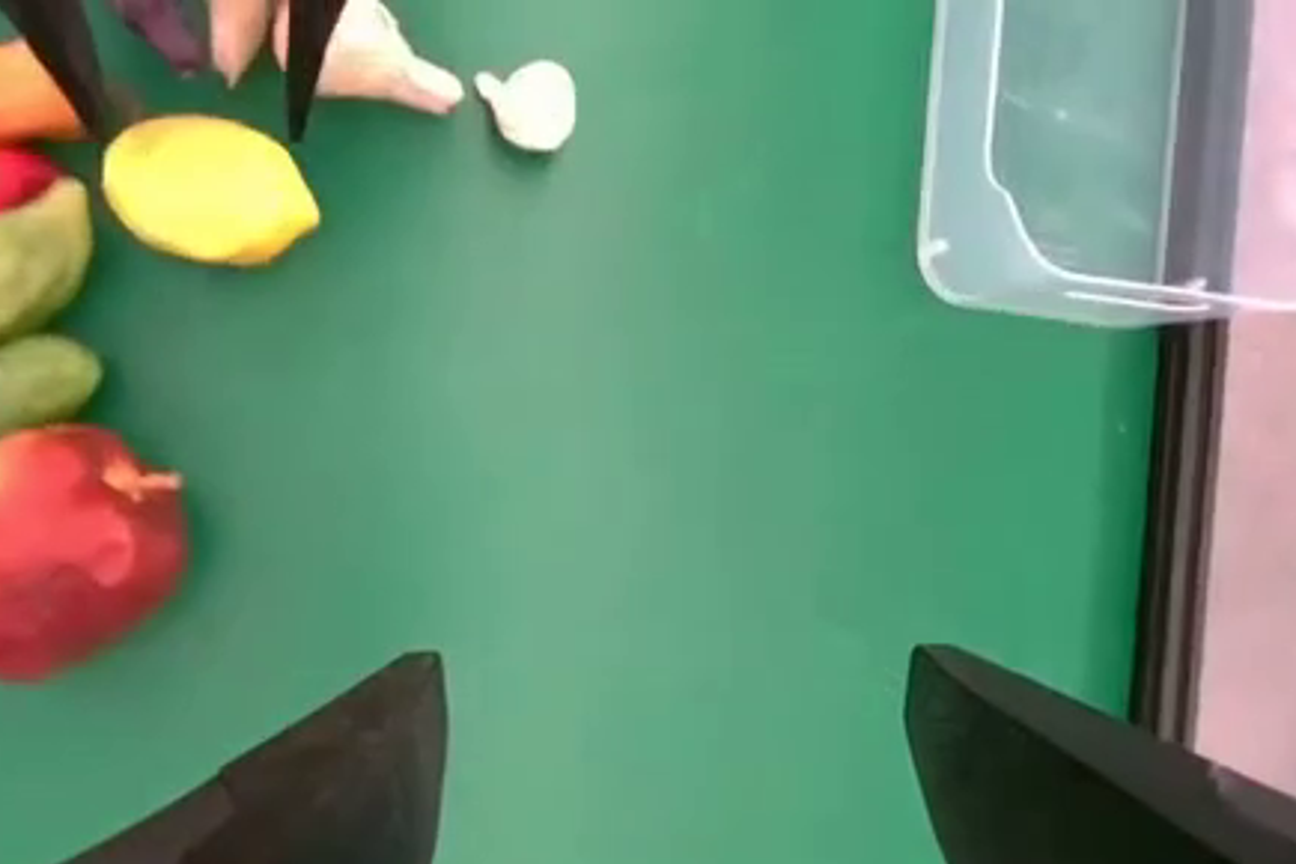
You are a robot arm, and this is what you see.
### If the gripper were directly over the garlic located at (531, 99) but should be over the lemon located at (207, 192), which way should it shift to correct the error, left or right?
left

### Is the lemon the wrong answer to 'which is more to the right in this image, the lemon or the garlic?'
yes

